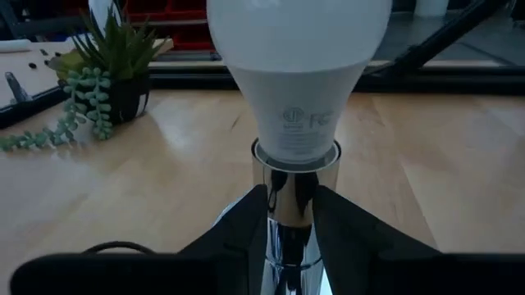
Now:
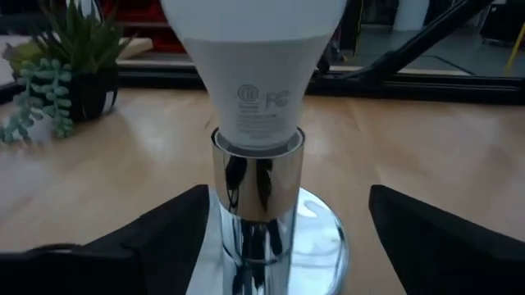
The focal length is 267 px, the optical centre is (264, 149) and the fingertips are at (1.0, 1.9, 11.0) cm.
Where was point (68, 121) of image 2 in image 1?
[108, 124]
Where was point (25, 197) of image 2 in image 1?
[78, 197]
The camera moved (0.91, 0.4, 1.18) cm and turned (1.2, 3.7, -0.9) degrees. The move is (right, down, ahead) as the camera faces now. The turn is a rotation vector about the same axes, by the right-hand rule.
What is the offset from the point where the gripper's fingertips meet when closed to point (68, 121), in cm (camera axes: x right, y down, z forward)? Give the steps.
Match in image 1: (108, 124)
Lens distortion: small
Corrected for the turn = (108, 124) rotated by (-1.2, -3.7, 0.9) degrees = (85, 126)
Disparity in x = 85 - 68 = 17 px
Pixels from centre = 85 - 264 = -179 px
Depth = (focal length * move right - pixels from centre * move ahead) / disparity = (267 * 0.91 - (-179) * 1.18) / 17 = (242.97 - (-211.22)) / 17 = 454.19 / 17 = 26.7 cm
Right of the camera: about -19.9 cm
Down from the camera: about -2.9 cm
Offset = (right, down, depth) - fingertips = (-19.9, -2.9, 26.7) - (1.0, 1.9, 11.0) = (-20.9, -4.8, 15.7) cm
Is that point where the fingertips would close? no
